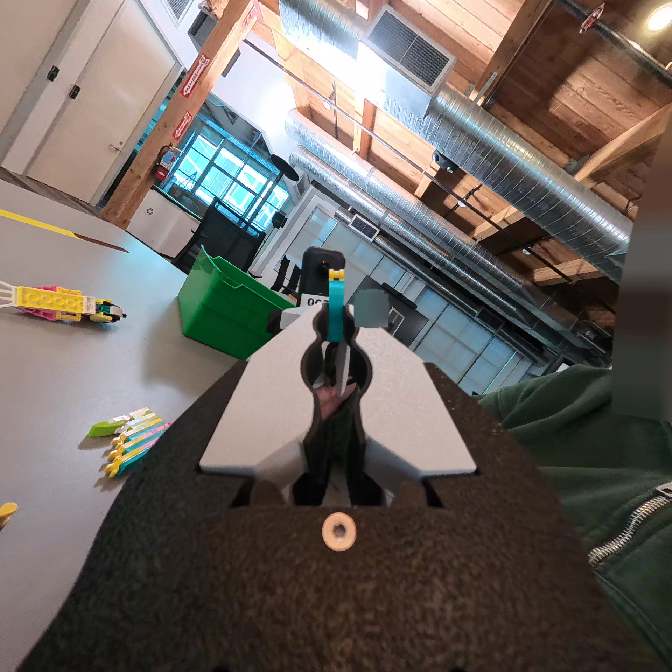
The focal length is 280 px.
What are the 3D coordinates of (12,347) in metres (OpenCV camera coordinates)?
(-0.220, 0.008, 0.192)

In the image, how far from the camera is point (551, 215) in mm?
2482

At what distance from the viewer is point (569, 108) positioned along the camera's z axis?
2.459 metres

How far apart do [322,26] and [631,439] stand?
330.1 centimetres

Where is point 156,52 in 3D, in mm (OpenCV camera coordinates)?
(-2310, -3646, 3624)

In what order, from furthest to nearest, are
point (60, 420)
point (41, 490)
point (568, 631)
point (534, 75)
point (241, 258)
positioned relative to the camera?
point (534, 75) → point (241, 258) → point (60, 420) → point (41, 490) → point (568, 631)

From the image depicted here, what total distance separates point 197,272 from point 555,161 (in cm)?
391.1

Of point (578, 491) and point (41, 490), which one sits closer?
point (41, 490)

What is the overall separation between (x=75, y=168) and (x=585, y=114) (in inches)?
223.80

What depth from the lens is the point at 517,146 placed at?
2280 millimetres

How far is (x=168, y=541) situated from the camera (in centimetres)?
5.1

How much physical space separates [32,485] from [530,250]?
4982 mm

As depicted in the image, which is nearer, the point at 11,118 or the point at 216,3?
the point at 11,118

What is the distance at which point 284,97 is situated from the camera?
4.302 m

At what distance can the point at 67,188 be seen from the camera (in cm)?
372.2

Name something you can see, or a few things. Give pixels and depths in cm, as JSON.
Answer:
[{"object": "green bin", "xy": [225, 309], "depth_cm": 38.7}, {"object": "grey table", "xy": [72, 363], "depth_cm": 21.3}, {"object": "yellow clip", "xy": [336, 274], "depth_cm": 14.1}]

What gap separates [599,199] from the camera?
2.344 meters

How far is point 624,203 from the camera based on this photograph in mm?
2865
